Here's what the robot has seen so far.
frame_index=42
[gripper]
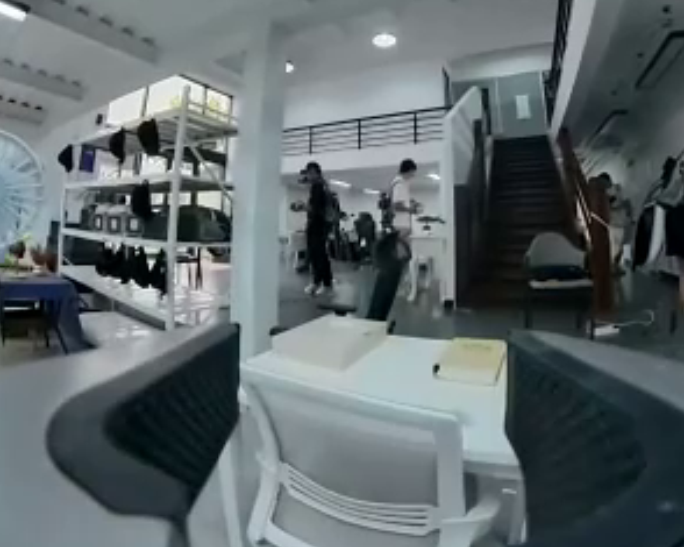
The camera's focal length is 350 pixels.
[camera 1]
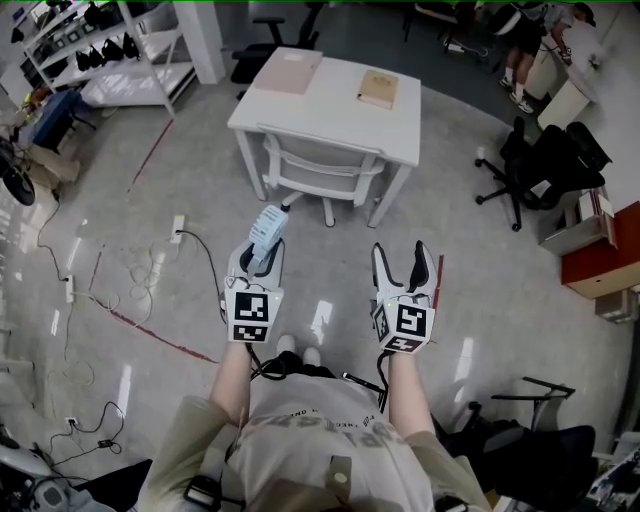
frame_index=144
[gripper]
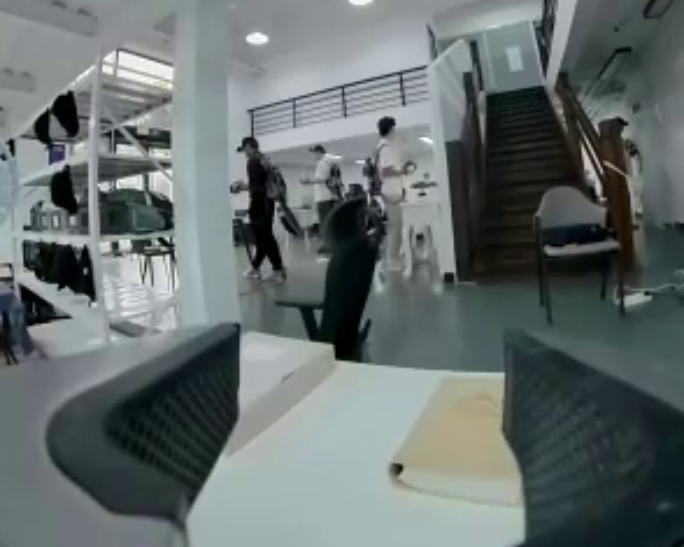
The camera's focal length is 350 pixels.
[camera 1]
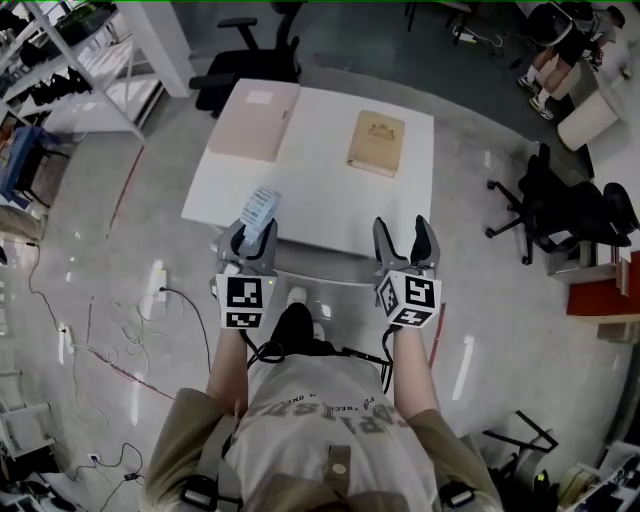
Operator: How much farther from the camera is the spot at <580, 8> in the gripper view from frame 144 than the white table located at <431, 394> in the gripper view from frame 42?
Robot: 1.24 meters
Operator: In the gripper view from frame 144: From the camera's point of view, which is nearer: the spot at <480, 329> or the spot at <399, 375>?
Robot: The spot at <399, 375>
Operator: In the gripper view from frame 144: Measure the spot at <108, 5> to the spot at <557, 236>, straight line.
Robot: 3.93 meters
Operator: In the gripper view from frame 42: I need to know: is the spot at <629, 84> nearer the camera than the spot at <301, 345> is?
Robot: No
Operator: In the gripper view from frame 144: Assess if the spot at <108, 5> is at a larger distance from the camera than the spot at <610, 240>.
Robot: Yes
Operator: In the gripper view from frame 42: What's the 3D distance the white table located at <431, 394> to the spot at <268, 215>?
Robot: 1.82 meters
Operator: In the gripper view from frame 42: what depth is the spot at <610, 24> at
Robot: 1.77 meters
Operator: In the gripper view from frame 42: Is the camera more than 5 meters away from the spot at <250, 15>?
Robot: No
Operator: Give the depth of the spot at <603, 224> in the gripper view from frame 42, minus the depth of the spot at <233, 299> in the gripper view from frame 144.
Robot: 0.78 meters
